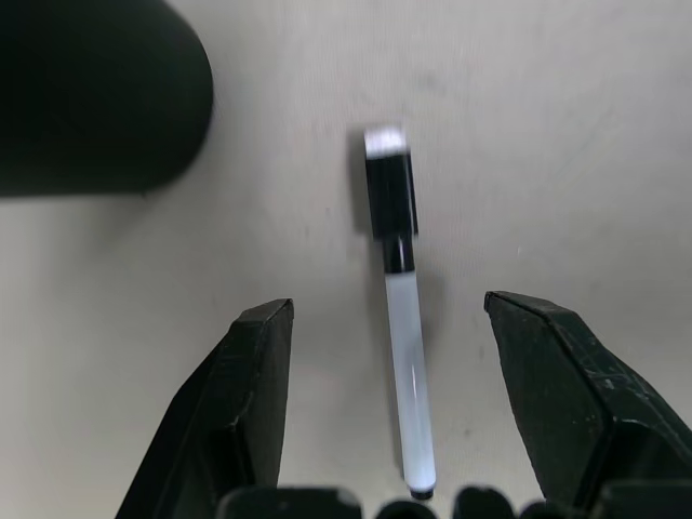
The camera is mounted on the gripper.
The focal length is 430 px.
Pixel column 616, row 190 is at a depth of 11.2 cm.
Looking at pixel column 593, row 380 and pixel column 398, row 431, the camera sits closer to pixel column 593, row 380.
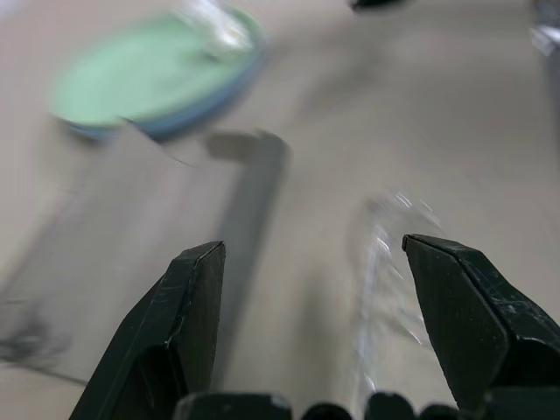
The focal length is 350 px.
Pixel column 174, row 234 is at a depth of 20.8 cm.
Looking at pixel column 210, row 54 and pixel column 227, row 171, the camera sits closer to pixel column 227, row 171.
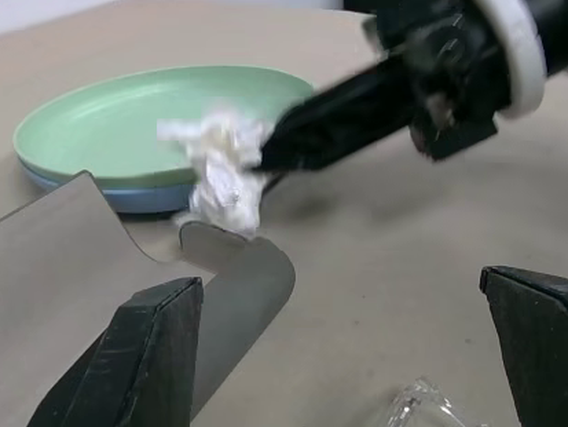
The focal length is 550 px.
Pixel column 310, row 309 is at a depth of 22.8 cm.
Looking at pixel column 416, row 390 and pixel column 561, row 361, the camera sits closer to pixel column 561, row 361.
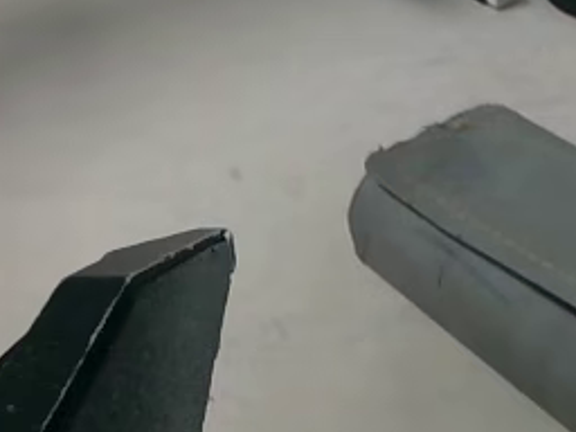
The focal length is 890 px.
Pixel column 210, row 158 is at a depth of 26.2 cm.
Looking at pixel column 367, row 88 and pixel column 82, row 237, the camera sits closer to pixel column 82, row 237.
